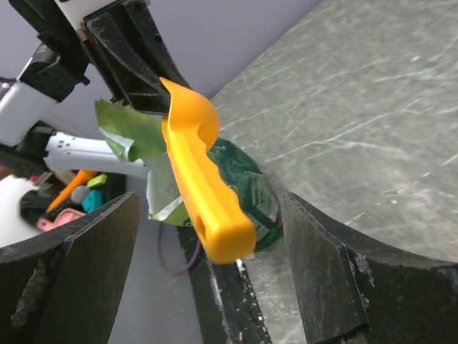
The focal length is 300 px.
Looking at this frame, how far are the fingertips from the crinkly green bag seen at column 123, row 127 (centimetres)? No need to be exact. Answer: Around 30 centimetres, I'd say.
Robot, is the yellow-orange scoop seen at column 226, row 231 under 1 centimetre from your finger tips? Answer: No
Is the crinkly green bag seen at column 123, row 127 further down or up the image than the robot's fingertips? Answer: The crinkly green bag seen at column 123, row 127 is further up in the image.
